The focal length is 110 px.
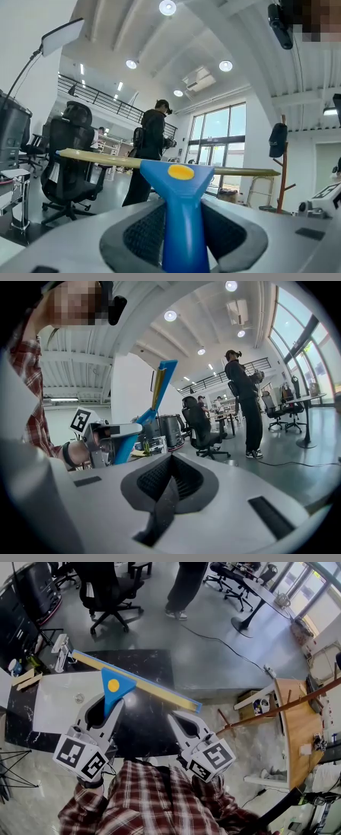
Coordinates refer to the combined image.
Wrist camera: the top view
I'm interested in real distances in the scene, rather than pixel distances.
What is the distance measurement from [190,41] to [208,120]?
13.067ft

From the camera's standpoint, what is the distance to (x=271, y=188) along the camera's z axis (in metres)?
2.448

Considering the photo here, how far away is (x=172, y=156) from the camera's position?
22.776 ft

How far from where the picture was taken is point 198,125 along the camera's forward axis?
653.7 centimetres

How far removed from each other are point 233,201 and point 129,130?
5952 millimetres

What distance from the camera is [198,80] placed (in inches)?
190.03

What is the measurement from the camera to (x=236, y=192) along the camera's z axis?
3.211 metres

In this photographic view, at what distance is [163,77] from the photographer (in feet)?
21.166

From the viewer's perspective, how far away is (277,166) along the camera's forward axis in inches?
100.12

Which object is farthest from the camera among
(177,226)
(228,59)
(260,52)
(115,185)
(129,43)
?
(129,43)

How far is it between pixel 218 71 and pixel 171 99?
3608 mm

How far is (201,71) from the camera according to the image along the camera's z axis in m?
4.821

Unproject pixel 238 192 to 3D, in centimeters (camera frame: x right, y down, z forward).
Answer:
(231.5, 191.4, 328.2)

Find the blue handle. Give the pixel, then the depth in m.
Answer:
[183,219], 0.077 m

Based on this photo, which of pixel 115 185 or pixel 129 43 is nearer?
pixel 115 185

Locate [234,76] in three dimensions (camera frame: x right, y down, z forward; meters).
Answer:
(2.957, -2.912, 4.646)

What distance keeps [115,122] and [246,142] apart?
607.6 centimetres

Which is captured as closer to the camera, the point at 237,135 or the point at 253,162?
the point at 253,162
